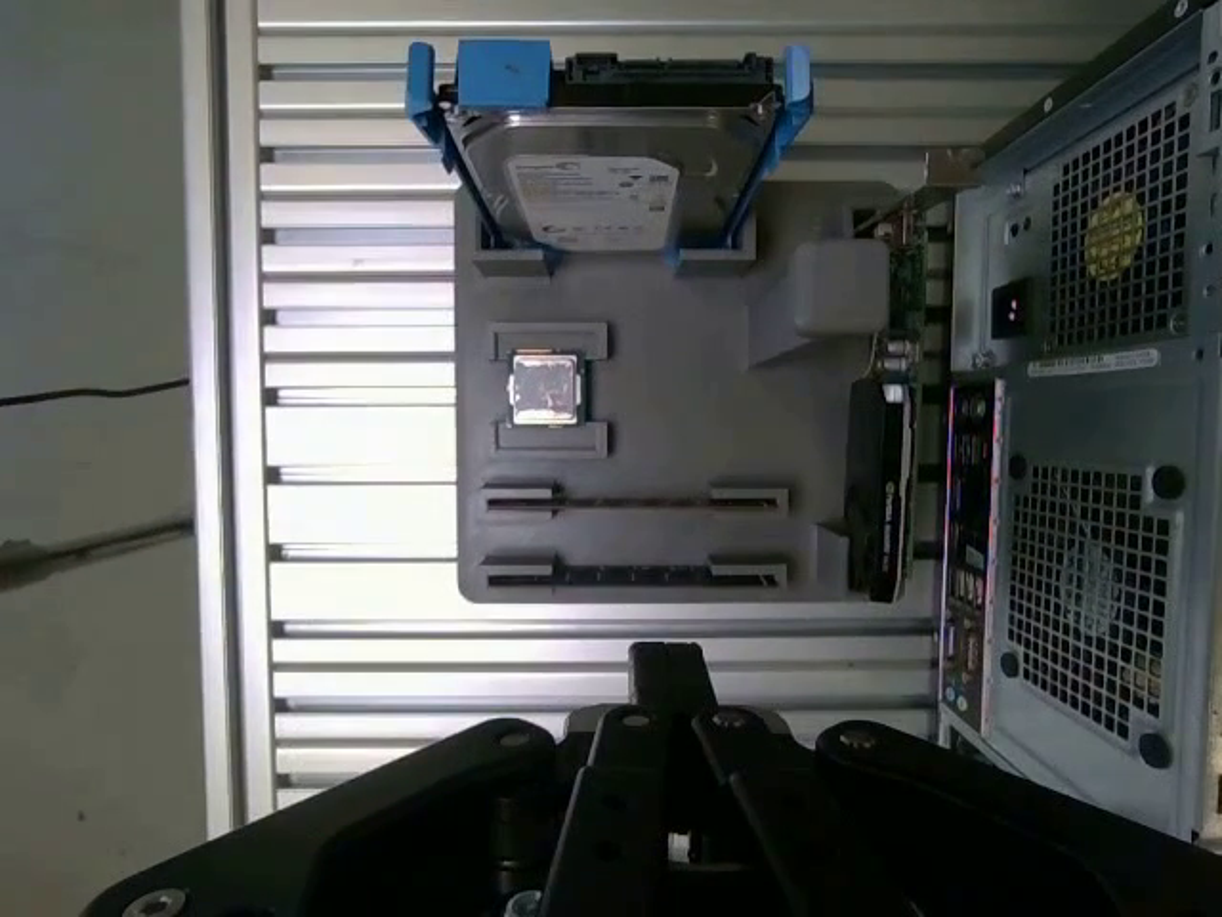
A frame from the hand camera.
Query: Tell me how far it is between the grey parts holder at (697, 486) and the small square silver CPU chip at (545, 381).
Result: 8.9 centimeters
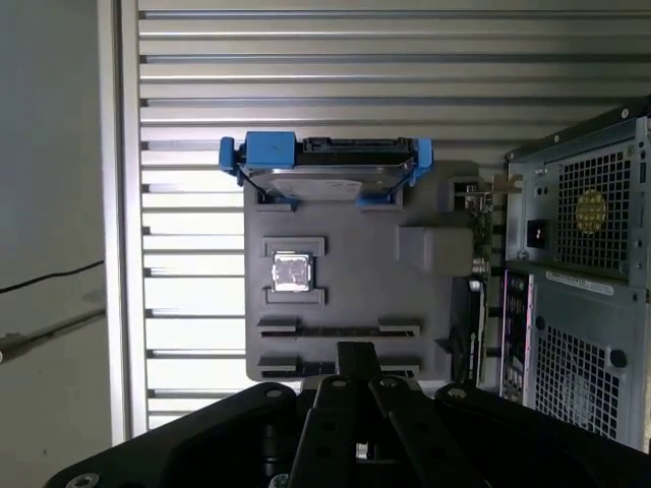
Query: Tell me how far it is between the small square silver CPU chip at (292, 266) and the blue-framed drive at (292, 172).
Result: 14.6 centimeters
